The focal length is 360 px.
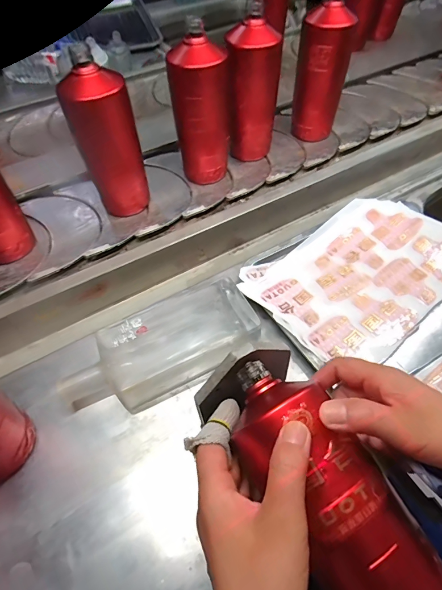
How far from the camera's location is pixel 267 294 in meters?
0.460

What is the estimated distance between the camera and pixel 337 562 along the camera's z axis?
228 mm

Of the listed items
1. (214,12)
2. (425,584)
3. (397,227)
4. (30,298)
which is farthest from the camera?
(214,12)

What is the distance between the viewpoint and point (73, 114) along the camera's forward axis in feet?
1.420

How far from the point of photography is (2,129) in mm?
730

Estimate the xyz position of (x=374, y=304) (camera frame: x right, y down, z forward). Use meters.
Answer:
(0.200, 0.012, 0.463)

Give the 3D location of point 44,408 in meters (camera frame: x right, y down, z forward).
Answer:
(-0.200, 0.129, 0.404)

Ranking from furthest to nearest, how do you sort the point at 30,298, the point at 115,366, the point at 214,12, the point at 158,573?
the point at 214,12 > the point at 30,298 > the point at 115,366 > the point at 158,573

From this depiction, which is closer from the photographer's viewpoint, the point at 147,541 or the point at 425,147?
the point at 147,541

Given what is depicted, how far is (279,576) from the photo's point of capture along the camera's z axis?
17.9cm

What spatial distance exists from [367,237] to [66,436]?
0.479 metres

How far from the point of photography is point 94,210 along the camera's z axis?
0.574 meters

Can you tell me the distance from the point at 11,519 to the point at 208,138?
1.737 feet

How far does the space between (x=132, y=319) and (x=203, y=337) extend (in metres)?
0.086

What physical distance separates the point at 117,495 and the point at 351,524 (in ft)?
0.756

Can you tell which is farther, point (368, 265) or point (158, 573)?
point (368, 265)

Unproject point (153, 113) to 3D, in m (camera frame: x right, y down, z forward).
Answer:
(-0.152, -0.410, 0.804)

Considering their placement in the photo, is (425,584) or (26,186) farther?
(26,186)

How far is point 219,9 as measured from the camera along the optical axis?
116.9cm

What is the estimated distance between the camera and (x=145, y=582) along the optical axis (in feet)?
0.994

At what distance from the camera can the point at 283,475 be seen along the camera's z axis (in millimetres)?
204

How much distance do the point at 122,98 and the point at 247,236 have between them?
259mm

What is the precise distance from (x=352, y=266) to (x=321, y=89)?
1.040 feet
